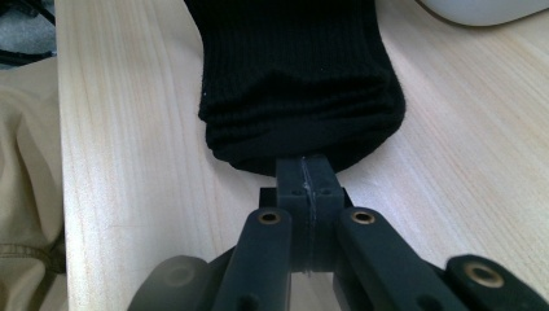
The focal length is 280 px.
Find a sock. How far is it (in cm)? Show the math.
Position in the image: (303, 99)
Opposite edges: (202, 89), (395, 77)
Span in pixels = √((395 - 202)² + (89 - 77)²) = 193 px
Physical span ≈ 6.9 cm
Depth = focal length × physical span / span in pixels = 280 × 6.9 / 193 = 10.0 cm
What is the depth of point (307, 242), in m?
0.075
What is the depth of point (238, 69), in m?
0.103
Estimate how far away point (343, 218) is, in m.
0.068
